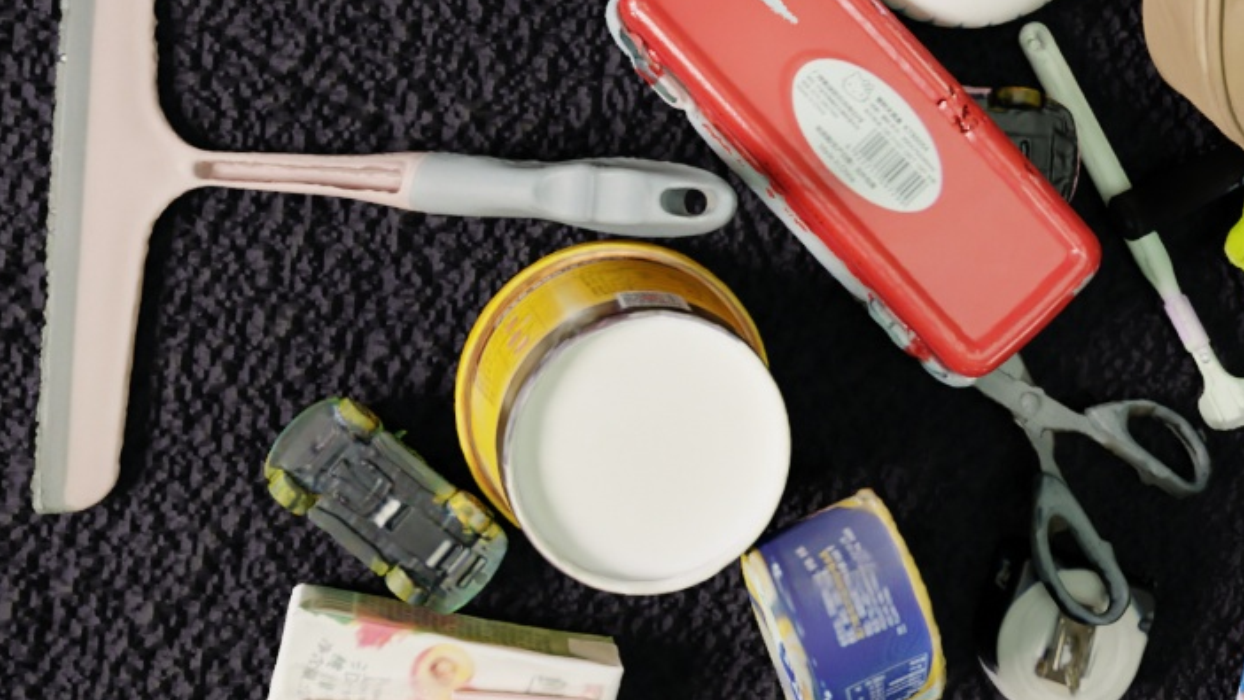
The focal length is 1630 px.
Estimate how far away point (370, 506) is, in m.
0.57
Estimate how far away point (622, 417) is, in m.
0.52
